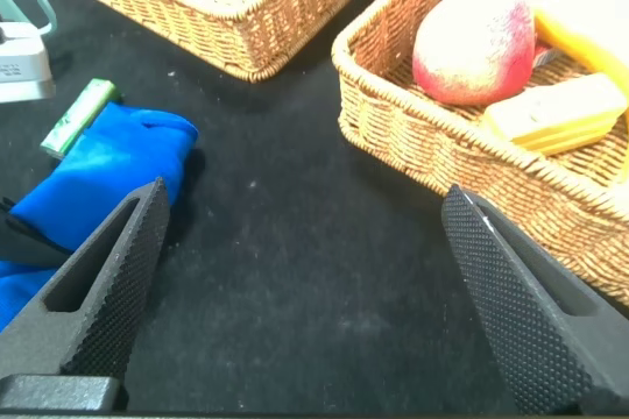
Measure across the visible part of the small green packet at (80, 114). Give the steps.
True span ~ 8.4 cm
Endpoints: (45, 150), (111, 83)
Span in pixels = sqrt((111 - 45)**2 + (150 - 83)**2) = 94 px
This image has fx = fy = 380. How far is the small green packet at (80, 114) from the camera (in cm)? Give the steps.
Depth = focal length * true span / span in pixels = 380 * 8.4 / 94 = 34.0 cm
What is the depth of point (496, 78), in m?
0.227
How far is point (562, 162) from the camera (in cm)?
23.4
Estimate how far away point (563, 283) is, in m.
0.081
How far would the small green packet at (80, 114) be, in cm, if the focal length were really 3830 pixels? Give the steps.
Depth = focal length * true span / span in pixels = 3830 * 8.4 / 94 = 342.3 cm
